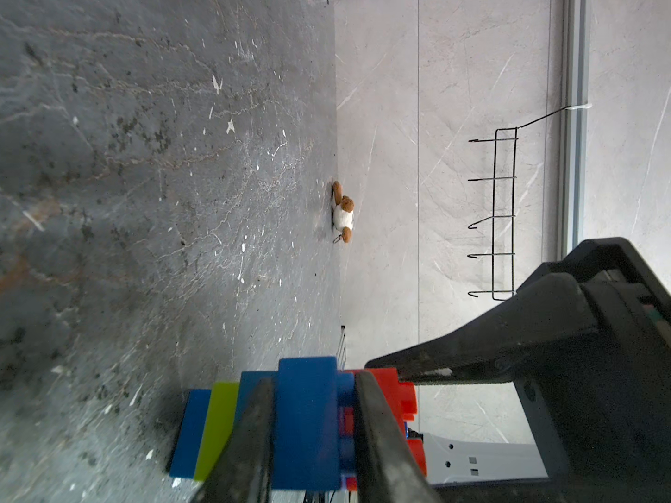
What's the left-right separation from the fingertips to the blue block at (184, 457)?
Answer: 5.5 centimetres to the left.
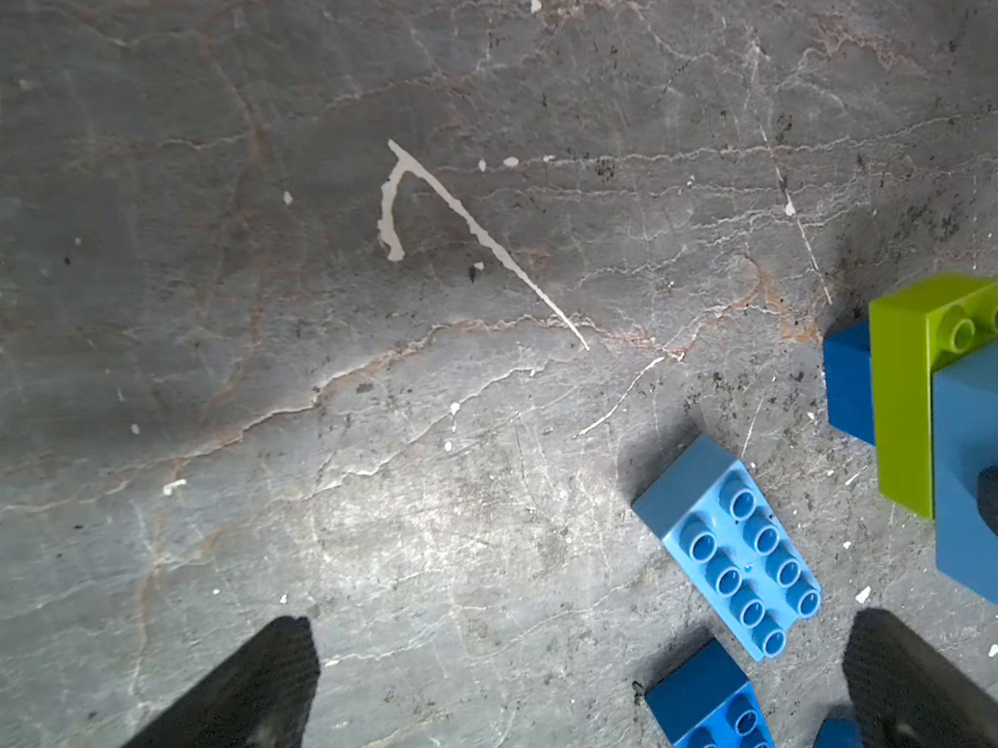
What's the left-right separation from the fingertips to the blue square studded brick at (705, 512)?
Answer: 3.6 centimetres to the right.
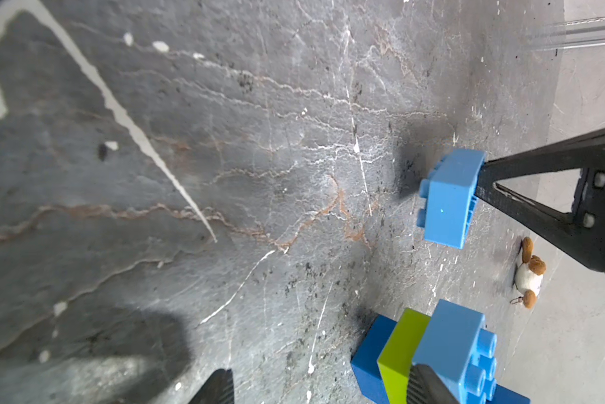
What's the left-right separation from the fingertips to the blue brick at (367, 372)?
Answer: 2.4 centimetres to the right.
